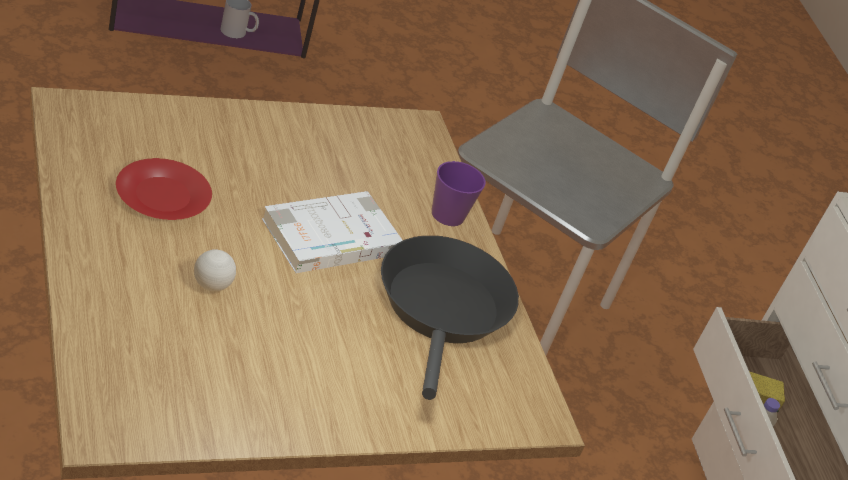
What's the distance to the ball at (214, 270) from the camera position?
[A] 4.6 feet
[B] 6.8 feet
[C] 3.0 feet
B
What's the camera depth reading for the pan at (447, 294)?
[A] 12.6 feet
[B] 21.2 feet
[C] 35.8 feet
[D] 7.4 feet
D
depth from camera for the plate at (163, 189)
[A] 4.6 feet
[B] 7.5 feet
B
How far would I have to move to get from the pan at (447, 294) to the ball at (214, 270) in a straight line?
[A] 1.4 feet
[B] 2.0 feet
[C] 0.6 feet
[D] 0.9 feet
A
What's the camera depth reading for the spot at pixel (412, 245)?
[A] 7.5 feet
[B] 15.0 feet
A
